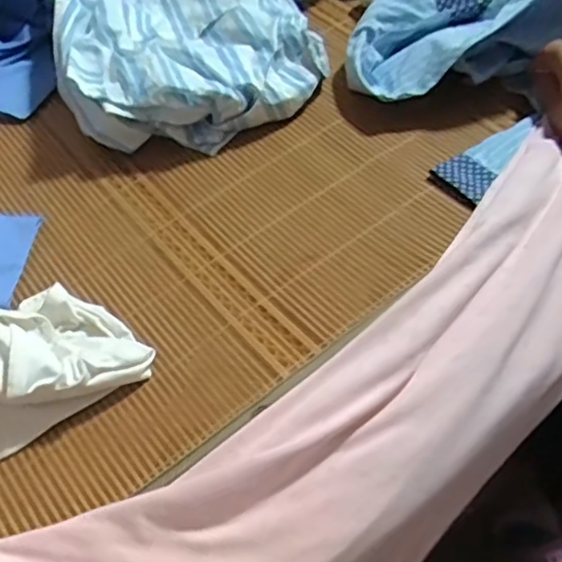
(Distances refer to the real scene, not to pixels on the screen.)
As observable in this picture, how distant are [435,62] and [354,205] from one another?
0.603ft

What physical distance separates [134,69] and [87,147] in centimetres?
10.1

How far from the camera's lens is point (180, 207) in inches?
25.44

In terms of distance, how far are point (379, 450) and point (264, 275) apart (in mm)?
194

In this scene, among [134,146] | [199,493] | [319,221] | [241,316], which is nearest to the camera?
[199,493]

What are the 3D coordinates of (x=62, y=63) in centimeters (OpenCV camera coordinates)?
(-22.8, -22.3, 68.6)

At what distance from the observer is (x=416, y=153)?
678 millimetres

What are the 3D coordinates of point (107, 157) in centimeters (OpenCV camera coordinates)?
(-18.5, -12.9, 69.2)

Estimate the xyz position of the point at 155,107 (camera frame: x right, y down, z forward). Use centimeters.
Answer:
(-12.5, -17.0, 65.0)

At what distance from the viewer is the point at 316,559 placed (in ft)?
1.442

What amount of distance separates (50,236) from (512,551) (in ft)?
2.215

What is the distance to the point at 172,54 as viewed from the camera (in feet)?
2.239

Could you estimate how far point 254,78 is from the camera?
67.9 centimetres

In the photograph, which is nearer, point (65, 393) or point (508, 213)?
point (65, 393)

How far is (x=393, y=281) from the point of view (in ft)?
1.843

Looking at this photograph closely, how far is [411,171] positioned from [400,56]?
144 millimetres

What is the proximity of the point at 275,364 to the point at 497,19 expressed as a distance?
0.436 m

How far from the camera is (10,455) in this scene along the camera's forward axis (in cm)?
48.9

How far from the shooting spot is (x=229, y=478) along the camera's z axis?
45.0 centimetres

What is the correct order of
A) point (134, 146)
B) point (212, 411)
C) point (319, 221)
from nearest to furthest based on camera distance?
point (212, 411) → point (319, 221) → point (134, 146)

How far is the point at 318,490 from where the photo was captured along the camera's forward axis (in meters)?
0.455

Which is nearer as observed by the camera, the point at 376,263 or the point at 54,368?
the point at 54,368
